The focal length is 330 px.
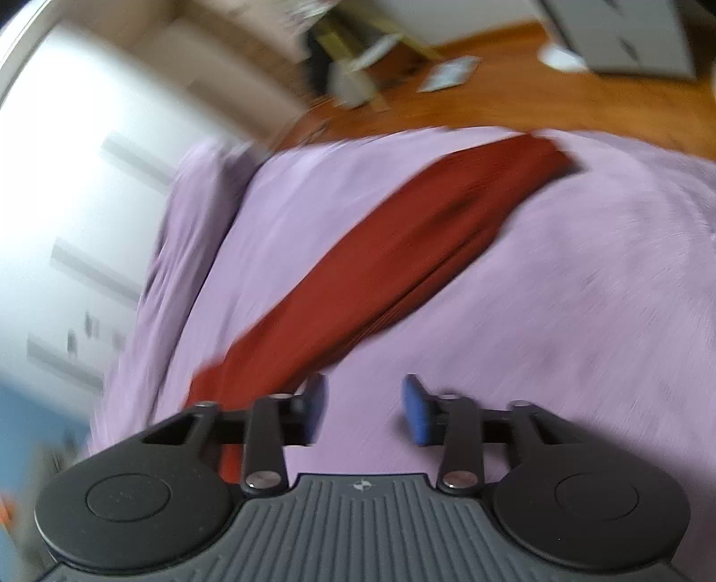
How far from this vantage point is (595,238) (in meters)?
0.14

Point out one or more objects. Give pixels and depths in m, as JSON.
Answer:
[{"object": "sleeve", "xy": [381, 269], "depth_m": 0.240}]

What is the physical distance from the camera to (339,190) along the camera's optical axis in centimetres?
39.3

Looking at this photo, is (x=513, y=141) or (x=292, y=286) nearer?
(x=513, y=141)

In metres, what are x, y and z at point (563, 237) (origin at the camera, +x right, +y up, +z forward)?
(0.105, 0.035, 0.150)

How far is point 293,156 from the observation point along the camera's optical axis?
71.3 centimetres

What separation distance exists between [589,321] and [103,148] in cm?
245.8

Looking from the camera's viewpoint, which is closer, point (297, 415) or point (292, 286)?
point (297, 415)

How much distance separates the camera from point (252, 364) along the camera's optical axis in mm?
354

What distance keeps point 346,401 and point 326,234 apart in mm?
212

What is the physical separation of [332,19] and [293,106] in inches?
74.75

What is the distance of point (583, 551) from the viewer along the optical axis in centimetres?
3.3

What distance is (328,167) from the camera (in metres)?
0.47

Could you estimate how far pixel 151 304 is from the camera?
0.93m

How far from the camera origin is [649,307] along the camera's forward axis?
105 mm

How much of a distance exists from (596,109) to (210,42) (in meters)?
3.75

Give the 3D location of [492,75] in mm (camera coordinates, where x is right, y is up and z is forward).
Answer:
(598, 1063, 1187)

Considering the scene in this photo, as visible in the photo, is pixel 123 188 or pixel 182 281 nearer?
pixel 182 281
